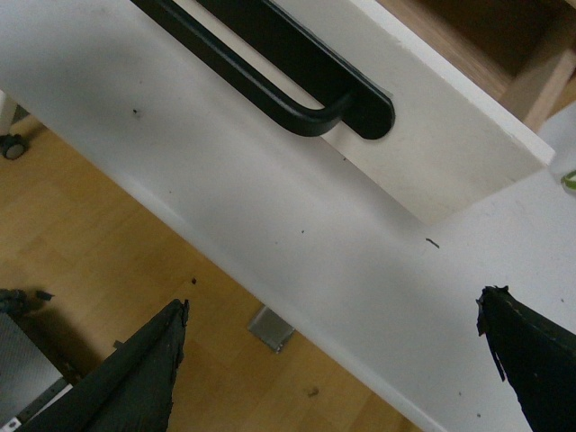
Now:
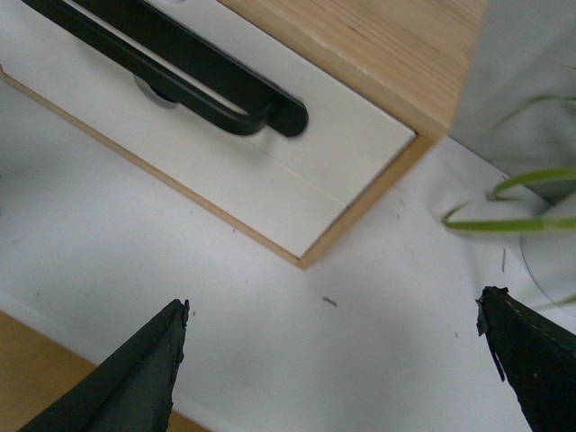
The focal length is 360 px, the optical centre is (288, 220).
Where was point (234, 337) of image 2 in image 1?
[338, 260]
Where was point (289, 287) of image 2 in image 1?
[393, 222]
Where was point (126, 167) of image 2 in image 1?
hidden
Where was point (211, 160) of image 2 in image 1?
hidden
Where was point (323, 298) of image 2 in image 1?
[426, 238]
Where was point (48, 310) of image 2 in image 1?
[178, 207]
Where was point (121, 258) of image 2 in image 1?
[240, 171]
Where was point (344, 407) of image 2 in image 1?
[437, 344]
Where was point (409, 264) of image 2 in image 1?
[519, 219]
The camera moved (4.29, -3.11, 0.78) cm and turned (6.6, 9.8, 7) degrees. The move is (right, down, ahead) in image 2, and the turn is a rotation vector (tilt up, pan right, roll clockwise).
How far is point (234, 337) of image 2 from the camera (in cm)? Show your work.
Same point in image 1: (338, 260)
Lens distortion: small
Corrected for the turn = (338, 260) rotated by (-6.6, -9.8, -7) degrees = (284, 299)
Shift in x = 284 − 234 = 50 px
Pixels from centre = 284 − 288 = -4 px
Depth = (focal length × move right − pixels from centre × move ahead) / shift = (360 × 4.29 − (-4) × 0.78) / 50 = (1544.4 − (-3.12)) / 50 = 1547.52 / 50 = 31.0 cm
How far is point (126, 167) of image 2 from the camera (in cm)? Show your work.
Same point in image 1: hidden, so can't triangulate
Estimated depth ≈ 35.0 cm
